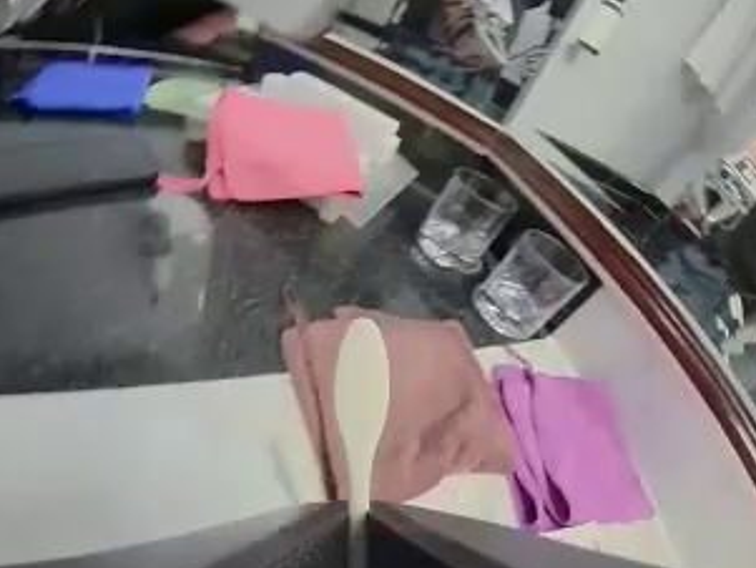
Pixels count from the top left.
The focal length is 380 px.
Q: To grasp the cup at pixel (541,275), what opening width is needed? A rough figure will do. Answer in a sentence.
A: Edge to edge, the cup at pixel (541,275) spans 75 millimeters.
